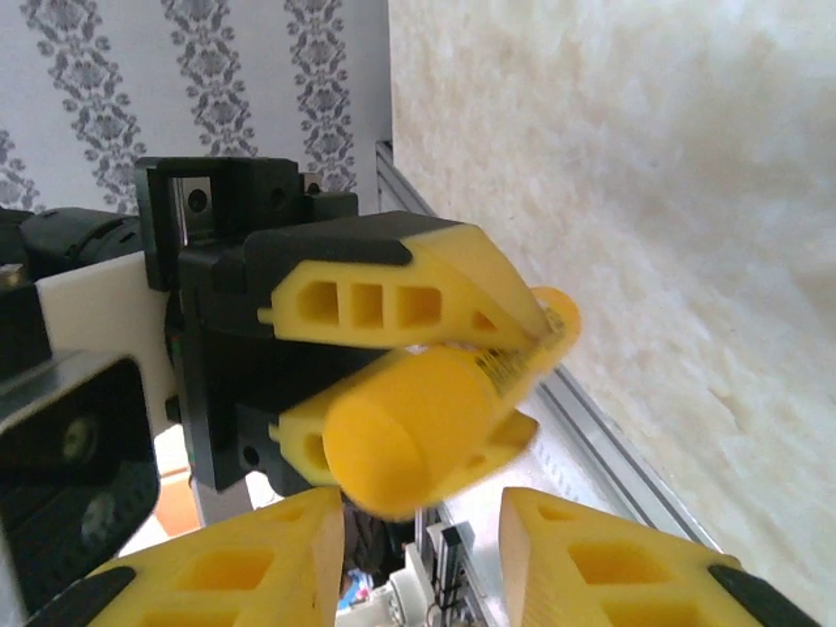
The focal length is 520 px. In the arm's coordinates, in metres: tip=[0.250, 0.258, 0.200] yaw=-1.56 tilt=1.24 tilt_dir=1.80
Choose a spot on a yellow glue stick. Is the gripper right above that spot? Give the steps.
Yellow glue stick: pixel (399, 434)
Where the gripper would land: (421, 513)
Error right in the picture ~ -0.009 m
Error up in the picture ~ 0.013 m
Picture right, in the arm's axes = (cos(yaw), sin(yaw)) = (cos(-1.56), sin(-1.56)) = (0.011, -1.000)
Picture up, in the arm's axes = (-sin(yaw), cos(yaw)) = (1.000, 0.011)
Move = error right * picture right + error up * picture up = -0.009 * (0.011, -1.000) + 0.013 * (1.000, 0.011) = (0.013, 0.009) m
Target = tip + move = (0.250, 0.258) + (0.013, 0.009) = (0.263, 0.267) m
Distance to move = sqrt(0.013**2 + 0.009**2) = 0.016 m
Lined up (within 0.02 m)? 0.016 < 0.02, so yes
